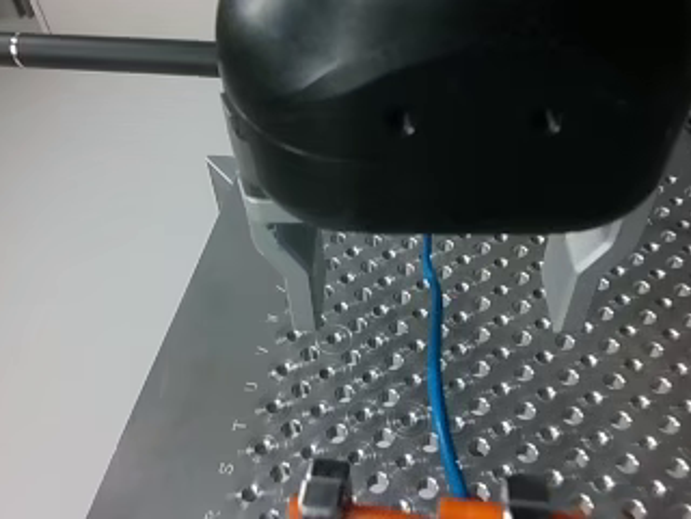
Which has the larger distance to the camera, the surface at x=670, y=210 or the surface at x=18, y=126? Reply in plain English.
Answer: I'd go with the surface at x=18, y=126.
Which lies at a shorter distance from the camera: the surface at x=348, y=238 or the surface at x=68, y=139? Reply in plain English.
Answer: The surface at x=348, y=238 is nearer.
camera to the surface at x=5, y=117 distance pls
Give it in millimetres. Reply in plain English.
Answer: Close to 1730 mm.
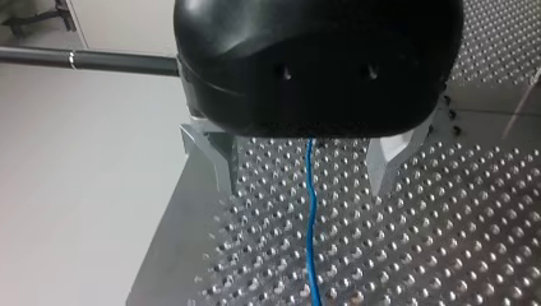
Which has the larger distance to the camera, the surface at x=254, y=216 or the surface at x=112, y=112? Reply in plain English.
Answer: I'd go with the surface at x=112, y=112.
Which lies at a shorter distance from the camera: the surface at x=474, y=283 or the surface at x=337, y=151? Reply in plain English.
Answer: The surface at x=474, y=283 is nearer.
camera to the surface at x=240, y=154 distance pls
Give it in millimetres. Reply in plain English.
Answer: Close to 409 mm.
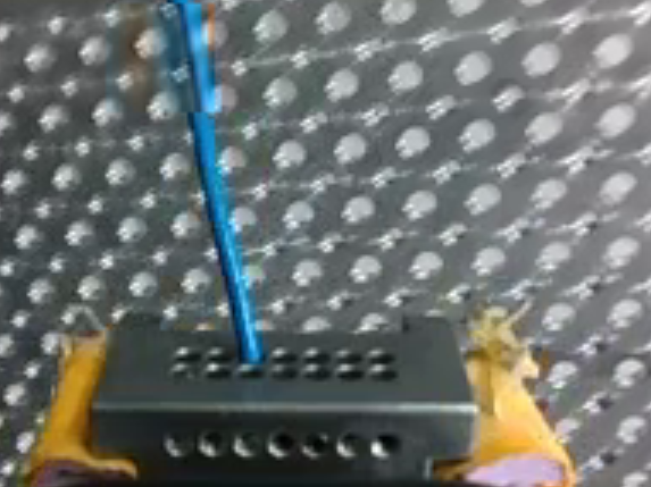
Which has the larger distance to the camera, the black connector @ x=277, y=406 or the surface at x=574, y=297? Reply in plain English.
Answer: I'd go with the surface at x=574, y=297.
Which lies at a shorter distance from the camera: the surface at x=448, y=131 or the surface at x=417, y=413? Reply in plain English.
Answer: The surface at x=417, y=413 is nearer.
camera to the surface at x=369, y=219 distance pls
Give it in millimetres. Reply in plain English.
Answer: Close to 342 mm.
